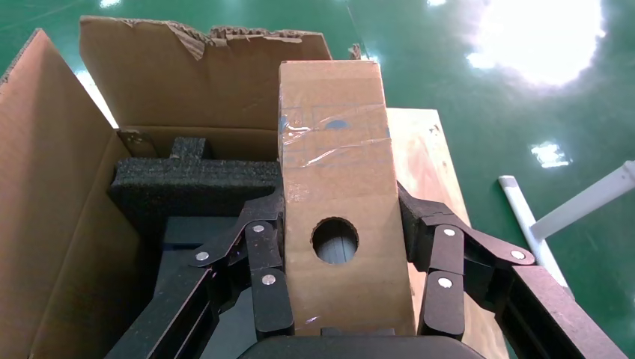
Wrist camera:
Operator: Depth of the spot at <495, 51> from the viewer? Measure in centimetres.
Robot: 198.7 centimetres
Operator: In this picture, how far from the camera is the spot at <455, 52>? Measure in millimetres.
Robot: 1931 millimetres
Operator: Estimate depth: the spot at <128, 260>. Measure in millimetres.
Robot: 445 millimetres
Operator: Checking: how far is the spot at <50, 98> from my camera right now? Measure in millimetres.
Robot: 301 millimetres
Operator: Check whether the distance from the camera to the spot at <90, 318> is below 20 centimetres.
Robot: no
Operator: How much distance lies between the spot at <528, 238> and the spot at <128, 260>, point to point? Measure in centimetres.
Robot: 142.6 centimetres
